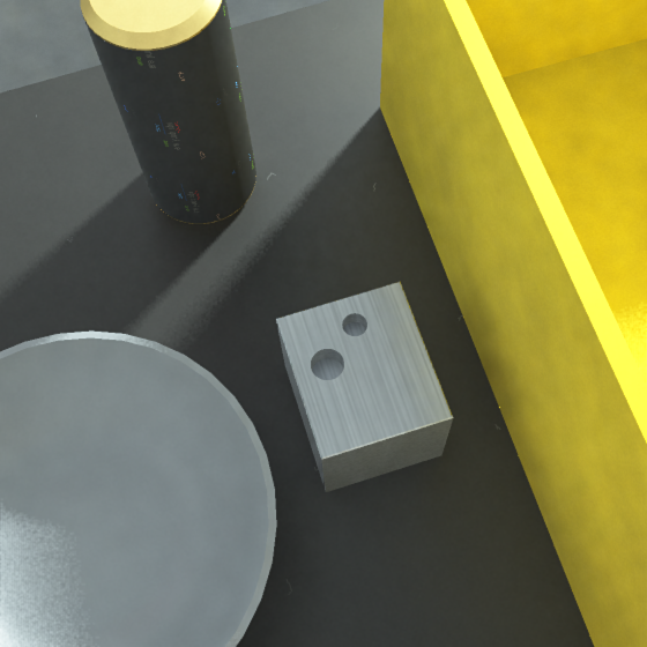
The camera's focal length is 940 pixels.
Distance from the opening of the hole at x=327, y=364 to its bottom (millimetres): 11
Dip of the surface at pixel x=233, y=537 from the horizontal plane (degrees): 46
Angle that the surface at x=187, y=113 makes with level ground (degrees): 90
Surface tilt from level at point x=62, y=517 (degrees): 0
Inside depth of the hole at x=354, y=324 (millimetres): 9
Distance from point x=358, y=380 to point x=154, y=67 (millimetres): 140
